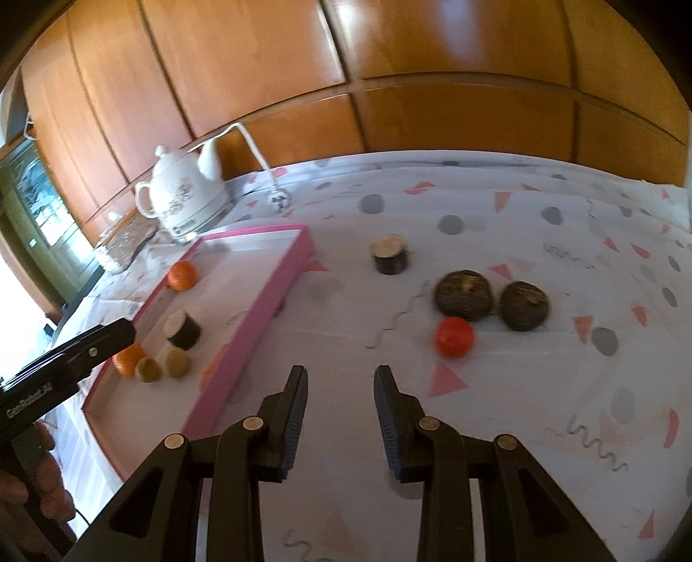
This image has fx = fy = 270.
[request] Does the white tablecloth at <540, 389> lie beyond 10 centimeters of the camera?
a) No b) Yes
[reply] b
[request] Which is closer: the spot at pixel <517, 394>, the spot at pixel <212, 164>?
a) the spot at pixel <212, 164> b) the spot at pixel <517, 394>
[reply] b
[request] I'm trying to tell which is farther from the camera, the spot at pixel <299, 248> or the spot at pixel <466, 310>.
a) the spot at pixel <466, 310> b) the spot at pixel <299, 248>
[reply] b
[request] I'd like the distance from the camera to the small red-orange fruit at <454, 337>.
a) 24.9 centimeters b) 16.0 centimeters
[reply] b
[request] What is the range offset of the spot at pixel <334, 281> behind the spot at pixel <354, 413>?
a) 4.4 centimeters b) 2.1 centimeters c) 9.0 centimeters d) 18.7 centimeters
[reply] c
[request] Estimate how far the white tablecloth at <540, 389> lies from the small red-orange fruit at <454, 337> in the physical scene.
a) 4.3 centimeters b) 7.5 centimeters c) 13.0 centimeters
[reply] b
